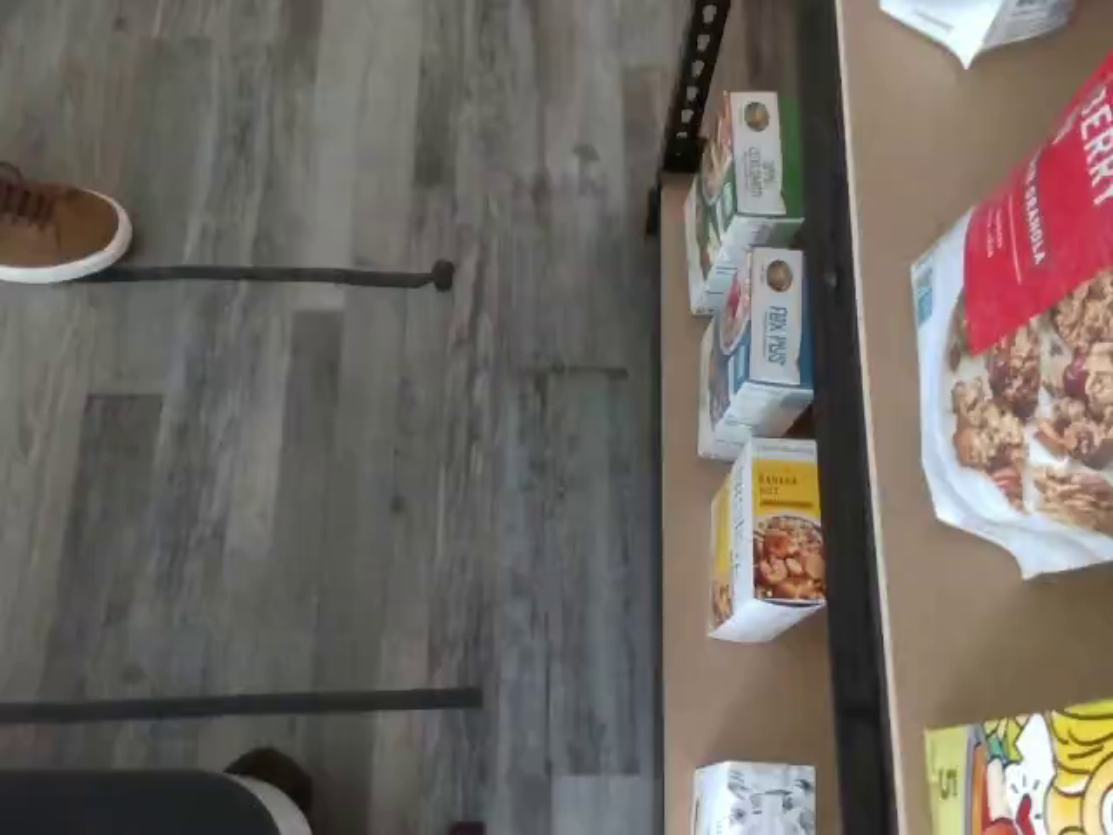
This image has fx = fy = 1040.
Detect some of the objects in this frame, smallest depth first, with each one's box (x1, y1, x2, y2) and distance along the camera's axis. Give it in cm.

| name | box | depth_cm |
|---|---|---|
| yellow cereal box | [927, 699, 1113, 835] | 25.5 |
| red granola bag | [913, 54, 1113, 576] | 30.4 |
| white box | [690, 762, 817, 835] | 76.7 |
| yellow and white box | [710, 438, 826, 642] | 81.1 |
| white box | [697, 249, 812, 461] | 85.7 |
| green and white box | [685, 92, 803, 315] | 89.9 |
| brown shoe | [0, 169, 132, 284] | 116.6 |

